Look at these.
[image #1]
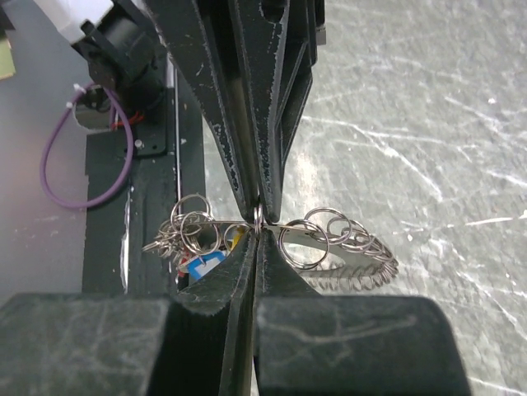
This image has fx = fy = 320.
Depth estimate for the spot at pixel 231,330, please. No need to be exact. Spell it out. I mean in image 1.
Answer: Five centimetres
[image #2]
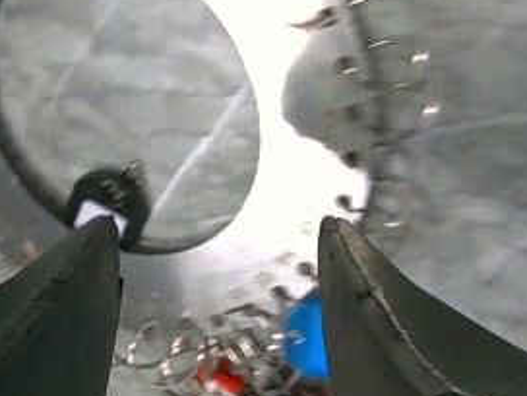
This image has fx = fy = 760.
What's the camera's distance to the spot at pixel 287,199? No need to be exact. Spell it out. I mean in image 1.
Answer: Forty-three centimetres
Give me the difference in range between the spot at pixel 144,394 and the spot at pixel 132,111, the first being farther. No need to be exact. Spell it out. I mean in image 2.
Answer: Five centimetres
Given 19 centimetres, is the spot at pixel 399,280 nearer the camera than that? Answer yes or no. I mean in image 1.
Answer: No
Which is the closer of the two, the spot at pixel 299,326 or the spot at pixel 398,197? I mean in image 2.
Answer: The spot at pixel 398,197
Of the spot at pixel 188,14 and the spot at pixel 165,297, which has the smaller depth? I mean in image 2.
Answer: The spot at pixel 188,14
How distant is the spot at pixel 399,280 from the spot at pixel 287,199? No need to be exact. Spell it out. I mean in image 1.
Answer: Seventeen centimetres
